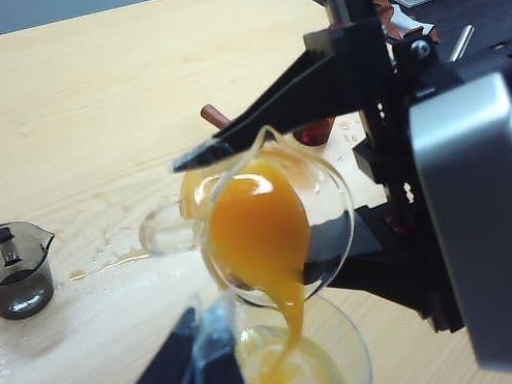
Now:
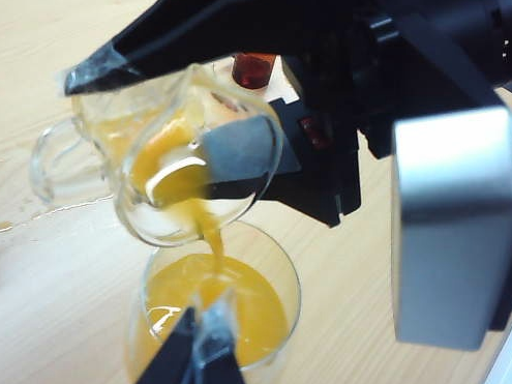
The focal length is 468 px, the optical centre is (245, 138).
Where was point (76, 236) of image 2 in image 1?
[142, 287]
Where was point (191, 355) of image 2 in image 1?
on the gripper
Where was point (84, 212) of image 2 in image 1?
[151, 263]
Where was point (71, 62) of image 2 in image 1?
[143, 118]
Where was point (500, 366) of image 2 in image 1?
out of view
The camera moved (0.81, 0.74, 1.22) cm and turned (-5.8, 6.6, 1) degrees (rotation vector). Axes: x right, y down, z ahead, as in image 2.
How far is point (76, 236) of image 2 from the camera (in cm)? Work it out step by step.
In image 1: (142, 287)
Lens distortion: small
Corrected for the turn = (142, 287) rotated by (5.8, -6.6, -1) degrees = (90, 242)
Disparity in x = 90 − 76 = 14 px
Pixels from centre = 90 − 245 = -155 px
Depth = (focal length × move right − pixels from centre × move ahead) / disparity = (468 × 0.81 − (-155) × 1.22) / 14 = (379.08 − (-189.1)) / 14 = 568.18 / 14 = 40.6 cm
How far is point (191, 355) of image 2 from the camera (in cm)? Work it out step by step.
In image 1: it moves with the camera, so can't triangulate
Estimated depth ≈ 8.2 cm
